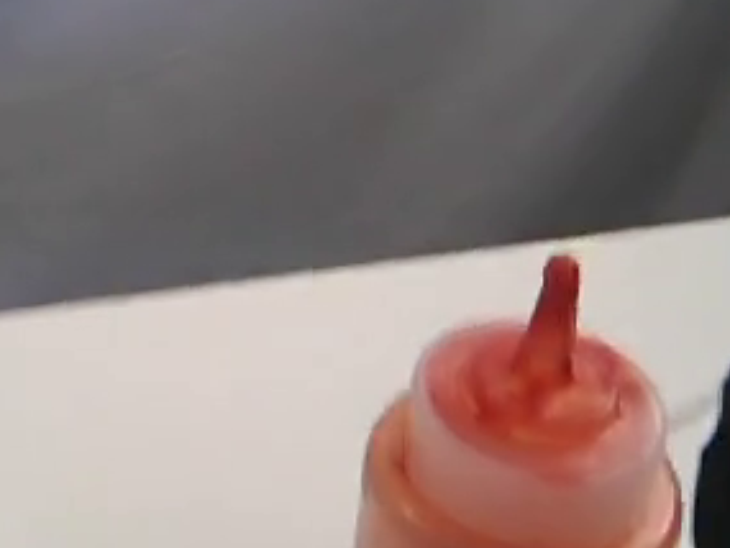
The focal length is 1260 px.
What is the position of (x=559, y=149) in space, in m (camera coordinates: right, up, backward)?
(0.205, 0.134, -1.383)

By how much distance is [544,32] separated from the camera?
1.286m

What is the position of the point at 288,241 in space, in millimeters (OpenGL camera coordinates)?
(-77, 32, -1271)

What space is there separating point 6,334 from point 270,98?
0.654m

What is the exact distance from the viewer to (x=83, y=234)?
1.147m

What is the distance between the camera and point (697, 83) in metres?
1.418

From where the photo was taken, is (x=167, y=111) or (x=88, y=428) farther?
(x=167, y=111)

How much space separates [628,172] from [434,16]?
0.356 meters

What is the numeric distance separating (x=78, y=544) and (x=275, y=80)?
0.755 metres

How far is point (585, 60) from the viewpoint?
132.8cm

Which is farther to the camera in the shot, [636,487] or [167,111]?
[167,111]

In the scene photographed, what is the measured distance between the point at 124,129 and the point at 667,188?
0.680 metres

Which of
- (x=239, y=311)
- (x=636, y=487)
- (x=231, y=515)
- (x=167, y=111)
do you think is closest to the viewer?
(x=636, y=487)

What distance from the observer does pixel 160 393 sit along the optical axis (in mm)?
525

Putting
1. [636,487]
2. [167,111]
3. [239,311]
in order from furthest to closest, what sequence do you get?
[167,111]
[239,311]
[636,487]

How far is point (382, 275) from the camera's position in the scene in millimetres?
609

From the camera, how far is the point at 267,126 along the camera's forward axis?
1181 millimetres

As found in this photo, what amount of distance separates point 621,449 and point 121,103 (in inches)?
34.16

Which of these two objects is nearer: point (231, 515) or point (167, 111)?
point (231, 515)

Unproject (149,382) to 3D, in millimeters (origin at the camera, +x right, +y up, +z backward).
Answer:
(-90, -46, -530)

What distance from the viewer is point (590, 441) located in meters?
0.281

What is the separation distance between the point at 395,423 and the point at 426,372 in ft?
0.070

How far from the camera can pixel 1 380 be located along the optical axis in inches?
20.53
